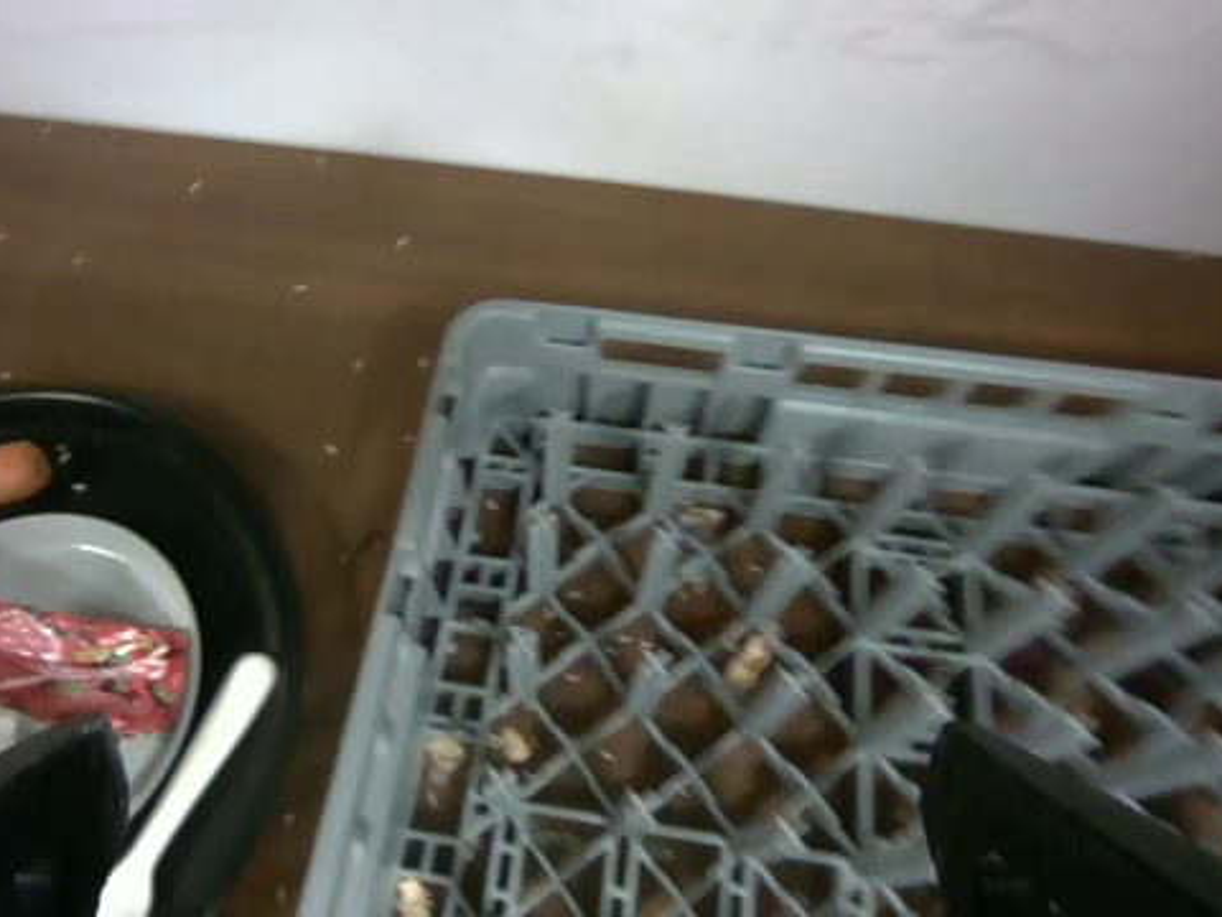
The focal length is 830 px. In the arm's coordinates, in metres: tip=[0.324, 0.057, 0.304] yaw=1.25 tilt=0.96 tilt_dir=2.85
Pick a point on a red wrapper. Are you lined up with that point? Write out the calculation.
Red wrapper: pixel (47, 663)
Going straight down, the gripper lands at: (537, 893)
Error right in the image ≈ -0.236 m
Error up in the image ≈ 0.095 m
Image right, in the arm's axes = (cos(yaw), sin(yaw)) = (cos(1.25), sin(1.25)) = (0.315, 0.949)
Image up, in the arm's axes = (-sin(yaw), cos(yaw)) = (-0.949, 0.315)
Move = error right * image right + error up * image up = -0.236 * (0.315, 0.949) + 0.095 * (-0.949, 0.315) = (-0.164, -0.194) m
Target = tip + move = (0.324, 0.057) + (-0.164, -0.194) = (0.160, -0.137) m
Length of the move = sqrt((-0.164)^2 + (-0.194)^2) = 0.254 m
Lined up (within 0.02 m)? 0.254 >= 0.02, so no
